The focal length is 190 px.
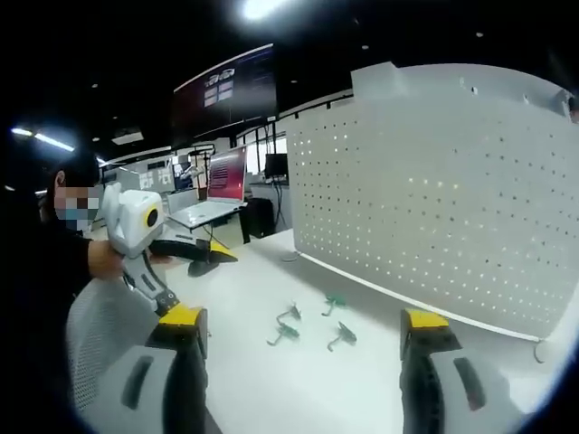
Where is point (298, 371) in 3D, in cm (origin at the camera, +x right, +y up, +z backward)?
(-0.4, -20.5, -20.5)

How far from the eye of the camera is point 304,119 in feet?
1.327

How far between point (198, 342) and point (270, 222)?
270.2 cm

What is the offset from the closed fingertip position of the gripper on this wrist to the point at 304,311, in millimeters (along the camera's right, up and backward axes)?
(-5, -112, -202)

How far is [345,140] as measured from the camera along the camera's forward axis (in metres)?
0.341

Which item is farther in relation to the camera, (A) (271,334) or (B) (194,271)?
(B) (194,271)

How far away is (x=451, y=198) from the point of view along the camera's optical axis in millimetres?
218

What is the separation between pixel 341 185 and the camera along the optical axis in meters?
0.380

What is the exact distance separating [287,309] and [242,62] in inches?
33.69

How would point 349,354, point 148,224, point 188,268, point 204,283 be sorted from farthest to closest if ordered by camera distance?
point 188,268
point 204,283
point 349,354
point 148,224

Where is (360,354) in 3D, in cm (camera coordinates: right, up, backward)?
(8.7, -19.5, -22.1)

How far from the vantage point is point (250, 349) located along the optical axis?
24.3 cm

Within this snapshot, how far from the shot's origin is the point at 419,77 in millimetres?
1700

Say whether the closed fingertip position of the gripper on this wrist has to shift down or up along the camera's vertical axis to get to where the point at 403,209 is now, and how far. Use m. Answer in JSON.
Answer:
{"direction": "up", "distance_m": 0.077}

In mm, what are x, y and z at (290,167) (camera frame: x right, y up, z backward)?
(-27, 142, -487)

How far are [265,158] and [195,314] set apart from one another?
9.557 feet

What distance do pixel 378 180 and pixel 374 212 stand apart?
0.061 metres

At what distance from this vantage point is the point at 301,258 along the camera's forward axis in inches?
21.06

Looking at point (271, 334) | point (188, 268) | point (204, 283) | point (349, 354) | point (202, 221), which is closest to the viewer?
point (349, 354)

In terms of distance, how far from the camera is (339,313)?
31.6cm

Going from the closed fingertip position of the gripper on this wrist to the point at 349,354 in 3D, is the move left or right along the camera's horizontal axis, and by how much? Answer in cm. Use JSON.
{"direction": "right", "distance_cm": 6.0}

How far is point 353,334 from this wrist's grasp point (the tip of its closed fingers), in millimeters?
179

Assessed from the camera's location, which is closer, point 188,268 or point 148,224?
point 148,224

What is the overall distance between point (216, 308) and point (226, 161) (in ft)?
2.211

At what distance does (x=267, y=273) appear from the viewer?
46.6 centimetres

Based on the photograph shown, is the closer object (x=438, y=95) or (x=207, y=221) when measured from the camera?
(x=438, y=95)

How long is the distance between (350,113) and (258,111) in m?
0.416
